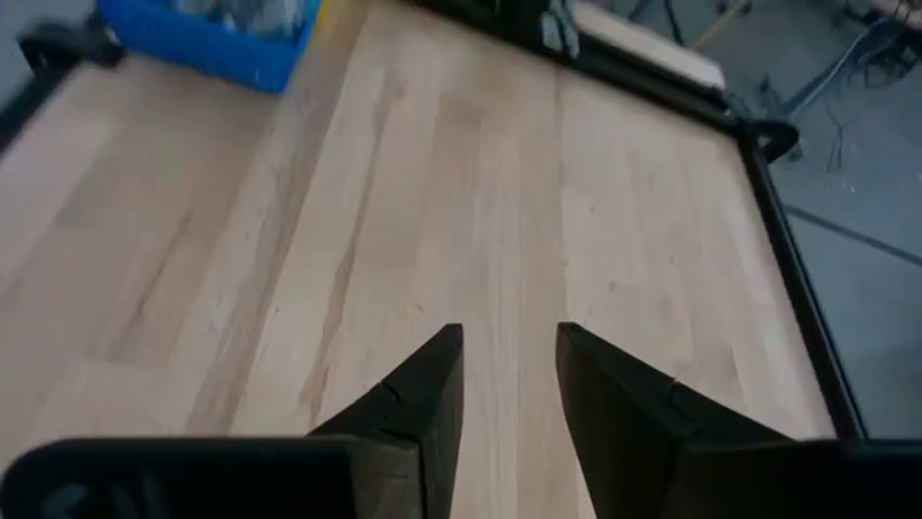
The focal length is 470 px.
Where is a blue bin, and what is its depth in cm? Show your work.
Position in the image: (177, 36)
Edge pixels: (126, 46), (304, 46)
Size in the image = 304 − 126 = 178 px
Actual size ≈ 13.8 cm
Distance from the camera = focal length × actual size ÷ size in the image = 470 × 13.8 ÷ 178 = 36.4 cm
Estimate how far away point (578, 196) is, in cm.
48.5
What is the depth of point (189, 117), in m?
0.362
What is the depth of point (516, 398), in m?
0.348
